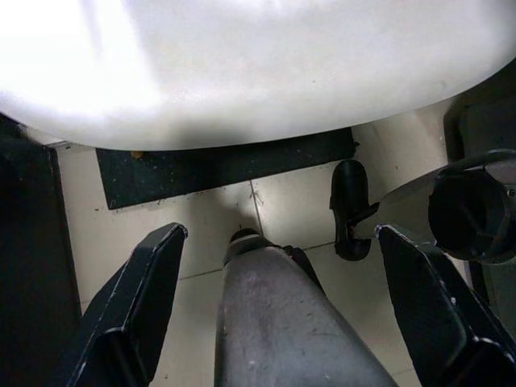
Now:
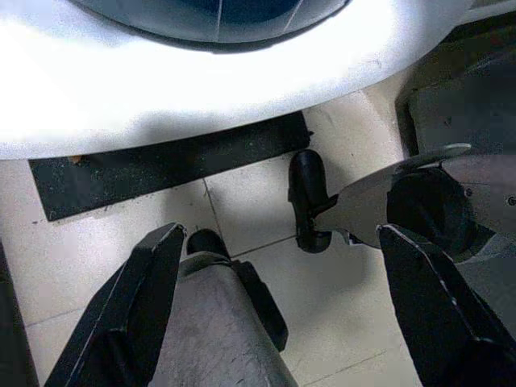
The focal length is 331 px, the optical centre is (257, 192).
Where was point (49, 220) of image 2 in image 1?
[109, 208]
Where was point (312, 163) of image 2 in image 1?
[355, 172]
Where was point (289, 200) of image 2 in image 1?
[330, 207]
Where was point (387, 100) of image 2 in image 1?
[435, 116]
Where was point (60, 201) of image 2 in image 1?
[120, 192]
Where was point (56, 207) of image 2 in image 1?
[117, 197]
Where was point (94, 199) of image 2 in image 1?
[150, 192]
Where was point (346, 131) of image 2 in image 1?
[392, 144]
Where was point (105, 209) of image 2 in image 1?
[158, 202]
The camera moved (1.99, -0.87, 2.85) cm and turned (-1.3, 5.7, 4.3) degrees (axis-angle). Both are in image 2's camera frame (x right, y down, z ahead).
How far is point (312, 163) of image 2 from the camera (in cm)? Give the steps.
Match in image 1: (355, 172)
Lens distortion: small
Corrected for the turn = (355, 172) rotated by (1.3, -5.7, -4.3) degrees = (318, 159)
Parallax in x = 318 − 312 = 6 px, too small to triangulate
Estimated depth ≈ 62.3 cm
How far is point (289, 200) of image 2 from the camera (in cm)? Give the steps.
Match in image 1: (330, 207)
Lens distortion: small
Corrected for the turn = (330, 207) rotated by (1.3, -5.7, -4.3) degrees = (297, 195)
Parallax in x = 297 − 289 = 8 px, too small to triangulate
Estimated depth ≈ 64.1 cm
